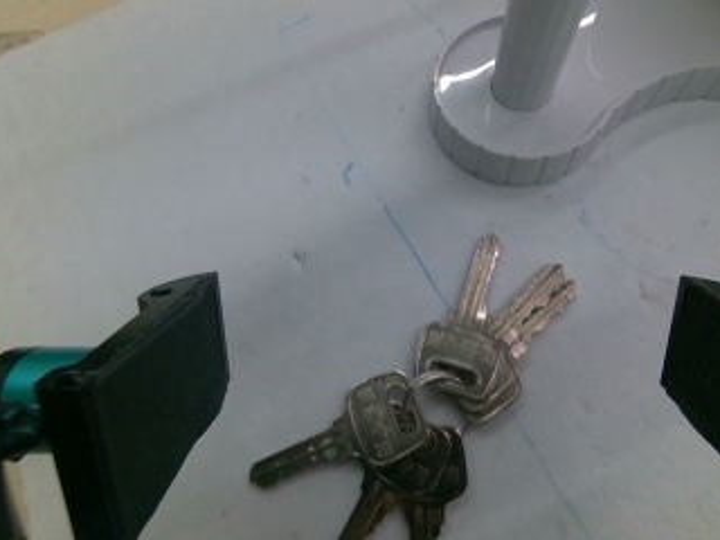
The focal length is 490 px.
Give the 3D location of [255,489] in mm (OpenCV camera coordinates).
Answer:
(-28, 60, 136)

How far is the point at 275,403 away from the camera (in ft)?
0.467

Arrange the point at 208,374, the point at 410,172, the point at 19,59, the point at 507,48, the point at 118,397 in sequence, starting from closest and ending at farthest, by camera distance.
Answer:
the point at 118,397 → the point at 208,374 → the point at 507,48 → the point at 410,172 → the point at 19,59

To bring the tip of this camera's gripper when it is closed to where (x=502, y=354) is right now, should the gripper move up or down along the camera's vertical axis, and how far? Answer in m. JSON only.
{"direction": "down", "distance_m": 0.018}

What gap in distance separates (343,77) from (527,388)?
12.4 centimetres

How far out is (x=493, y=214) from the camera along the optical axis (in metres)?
0.154

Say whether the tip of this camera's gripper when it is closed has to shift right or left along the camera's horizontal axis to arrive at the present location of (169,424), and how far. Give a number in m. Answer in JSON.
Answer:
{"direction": "left", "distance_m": 0.047}

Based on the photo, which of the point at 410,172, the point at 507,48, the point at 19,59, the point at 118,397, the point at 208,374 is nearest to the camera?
the point at 118,397

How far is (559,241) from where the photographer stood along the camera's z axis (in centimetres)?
14.8

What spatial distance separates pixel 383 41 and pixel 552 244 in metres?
0.098

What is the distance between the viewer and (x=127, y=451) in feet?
0.212

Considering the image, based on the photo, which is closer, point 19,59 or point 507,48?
point 507,48

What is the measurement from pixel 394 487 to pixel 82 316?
10.9 cm

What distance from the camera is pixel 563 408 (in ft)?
0.436

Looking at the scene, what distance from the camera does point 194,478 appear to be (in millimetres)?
138

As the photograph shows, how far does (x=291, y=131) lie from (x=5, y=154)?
0.341ft

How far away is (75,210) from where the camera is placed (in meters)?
0.171

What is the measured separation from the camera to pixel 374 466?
132mm

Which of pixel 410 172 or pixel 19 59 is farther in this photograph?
pixel 19 59

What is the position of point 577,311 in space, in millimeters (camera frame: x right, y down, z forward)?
(65, 12, 141)

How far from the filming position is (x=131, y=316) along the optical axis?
15.6cm

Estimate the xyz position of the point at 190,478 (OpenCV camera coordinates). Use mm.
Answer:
(-47, 58, 138)

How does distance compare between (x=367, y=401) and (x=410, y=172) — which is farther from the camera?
(x=410, y=172)

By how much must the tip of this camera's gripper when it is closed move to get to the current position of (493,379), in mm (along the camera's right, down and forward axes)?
(19, 25, 25)

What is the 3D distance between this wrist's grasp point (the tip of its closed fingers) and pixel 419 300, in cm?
3.6

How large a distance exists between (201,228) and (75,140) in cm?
6.3

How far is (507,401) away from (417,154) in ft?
0.278
